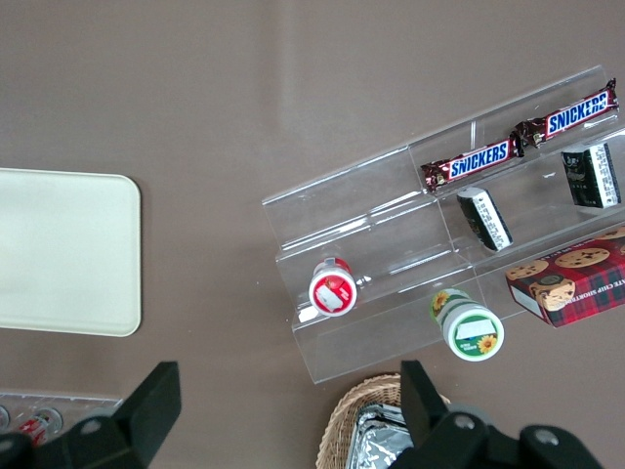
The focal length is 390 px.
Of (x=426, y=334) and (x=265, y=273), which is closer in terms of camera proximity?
(x=426, y=334)

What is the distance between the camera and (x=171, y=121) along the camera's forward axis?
57.4 cm

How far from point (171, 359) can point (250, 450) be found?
0.658 feet

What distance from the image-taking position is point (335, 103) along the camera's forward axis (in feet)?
1.827

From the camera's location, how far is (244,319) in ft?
1.999

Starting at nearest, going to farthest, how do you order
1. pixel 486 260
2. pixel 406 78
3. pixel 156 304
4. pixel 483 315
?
pixel 483 315 → pixel 486 260 → pixel 406 78 → pixel 156 304

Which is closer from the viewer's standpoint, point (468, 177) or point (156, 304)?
point (468, 177)

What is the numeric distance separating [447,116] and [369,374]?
408mm

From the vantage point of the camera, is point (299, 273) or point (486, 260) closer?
point (486, 260)

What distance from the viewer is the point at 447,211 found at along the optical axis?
570 mm

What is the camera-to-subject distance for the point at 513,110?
1.796 ft

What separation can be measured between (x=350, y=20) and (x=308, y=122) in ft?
0.488

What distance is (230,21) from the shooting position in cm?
54.7

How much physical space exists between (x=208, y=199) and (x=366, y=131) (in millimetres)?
257

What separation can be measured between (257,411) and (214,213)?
0.328 meters

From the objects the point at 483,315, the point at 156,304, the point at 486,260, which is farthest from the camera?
the point at 156,304

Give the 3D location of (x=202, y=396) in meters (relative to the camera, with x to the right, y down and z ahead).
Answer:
(-0.188, 0.267, 0.632)

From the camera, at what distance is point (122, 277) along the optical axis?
0.609m

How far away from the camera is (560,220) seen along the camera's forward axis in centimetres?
55.5

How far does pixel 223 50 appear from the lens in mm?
554

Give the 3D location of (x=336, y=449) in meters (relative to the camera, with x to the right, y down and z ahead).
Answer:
(0.028, 0.341, 0.608)

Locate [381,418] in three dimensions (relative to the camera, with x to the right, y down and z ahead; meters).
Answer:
(0.090, 0.267, 0.555)

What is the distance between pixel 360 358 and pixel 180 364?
301mm
